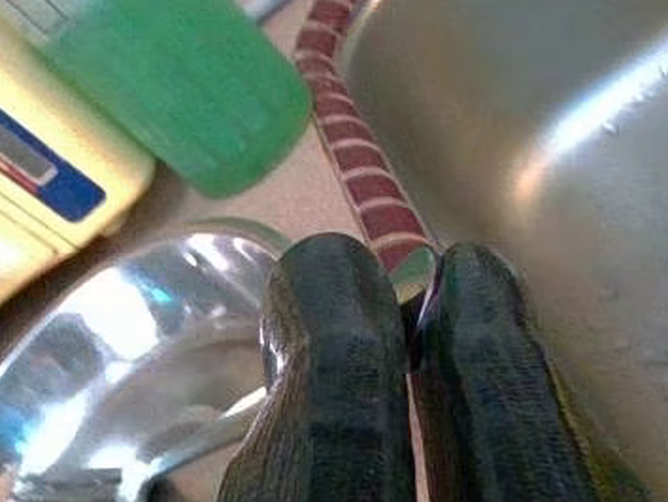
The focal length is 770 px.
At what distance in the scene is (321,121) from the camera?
10.76 inches

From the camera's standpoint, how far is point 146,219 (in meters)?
0.299

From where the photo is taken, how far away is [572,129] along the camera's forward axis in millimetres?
388

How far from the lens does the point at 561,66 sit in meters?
0.379

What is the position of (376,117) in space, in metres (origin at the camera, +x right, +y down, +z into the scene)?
(0.016, -0.051, 0.294)

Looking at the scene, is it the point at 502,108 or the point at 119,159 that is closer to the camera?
the point at 119,159

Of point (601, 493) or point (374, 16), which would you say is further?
point (374, 16)

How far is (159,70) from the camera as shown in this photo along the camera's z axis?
24.5 centimetres

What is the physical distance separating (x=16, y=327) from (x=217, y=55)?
0.135 meters

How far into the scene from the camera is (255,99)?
0.264 m

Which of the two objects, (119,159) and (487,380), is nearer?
(487,380)

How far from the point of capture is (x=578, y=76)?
38.3cm

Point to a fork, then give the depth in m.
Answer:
[93,497], 0.227 m

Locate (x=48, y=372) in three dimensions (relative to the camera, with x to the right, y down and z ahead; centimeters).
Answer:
(-9.0, 3.8, 24.0)

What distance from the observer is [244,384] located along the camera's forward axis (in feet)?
0.700

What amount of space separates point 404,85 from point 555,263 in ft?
0.354

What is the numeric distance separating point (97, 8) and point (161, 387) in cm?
11.6

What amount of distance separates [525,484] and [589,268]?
0.986 feet
